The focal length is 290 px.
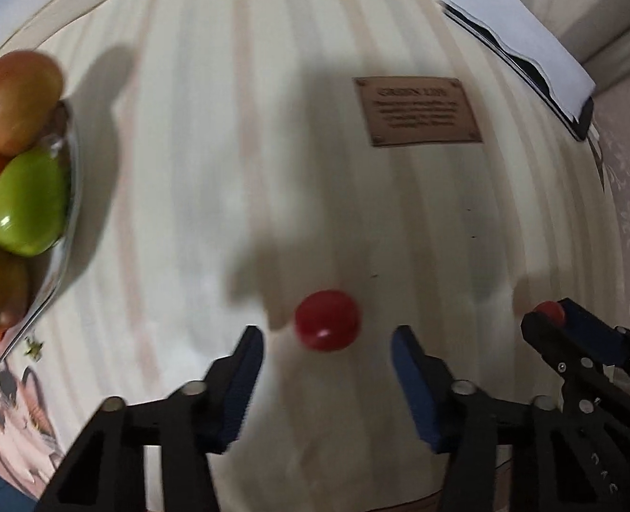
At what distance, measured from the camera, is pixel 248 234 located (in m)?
0.143

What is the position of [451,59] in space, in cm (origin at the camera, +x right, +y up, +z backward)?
(9.2, 13.6, -15.1)

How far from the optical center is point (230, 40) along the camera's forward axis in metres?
0.148

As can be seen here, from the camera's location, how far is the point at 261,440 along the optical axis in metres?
0.139

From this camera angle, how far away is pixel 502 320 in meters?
0.144

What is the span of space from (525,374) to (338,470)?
13.4cm

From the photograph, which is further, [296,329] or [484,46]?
[484,46]

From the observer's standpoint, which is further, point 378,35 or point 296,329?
point 378,35

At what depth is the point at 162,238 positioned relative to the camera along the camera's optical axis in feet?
0.467

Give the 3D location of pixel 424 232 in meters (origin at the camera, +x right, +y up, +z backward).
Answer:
(0.057, 0.012, -0.145)

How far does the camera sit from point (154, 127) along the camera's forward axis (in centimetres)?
14.5

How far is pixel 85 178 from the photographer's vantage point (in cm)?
14.3

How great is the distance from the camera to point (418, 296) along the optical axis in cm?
14.4

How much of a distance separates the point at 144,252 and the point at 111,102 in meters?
0.115

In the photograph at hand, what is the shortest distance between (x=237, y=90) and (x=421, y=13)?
152 millimetres

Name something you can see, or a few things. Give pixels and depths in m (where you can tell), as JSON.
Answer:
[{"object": "green apple", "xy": [30, 201]}, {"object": "fruit plate", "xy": [65, 237]}, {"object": "brown printed label", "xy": [417, 112], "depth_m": 0.147}, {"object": "bench", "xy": [277, 146], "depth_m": 0.146}]

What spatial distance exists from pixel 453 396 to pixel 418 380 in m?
0.014
